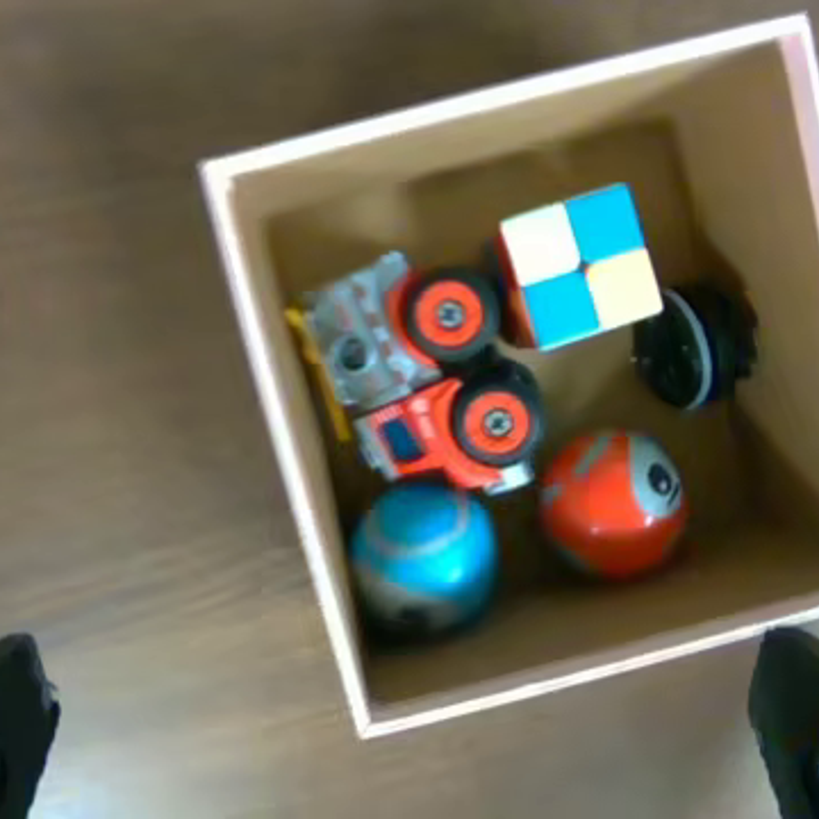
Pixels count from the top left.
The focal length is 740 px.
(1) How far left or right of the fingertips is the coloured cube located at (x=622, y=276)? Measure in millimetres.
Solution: right 80
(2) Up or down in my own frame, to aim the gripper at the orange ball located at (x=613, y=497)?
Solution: down
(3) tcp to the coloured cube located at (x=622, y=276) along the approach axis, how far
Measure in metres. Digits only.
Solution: 0.200
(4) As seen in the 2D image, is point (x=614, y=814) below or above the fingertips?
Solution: below
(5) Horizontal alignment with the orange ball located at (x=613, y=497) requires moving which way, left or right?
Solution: right
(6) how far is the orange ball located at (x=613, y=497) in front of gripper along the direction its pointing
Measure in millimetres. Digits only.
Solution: 168
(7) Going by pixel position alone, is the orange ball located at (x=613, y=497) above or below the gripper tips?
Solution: above
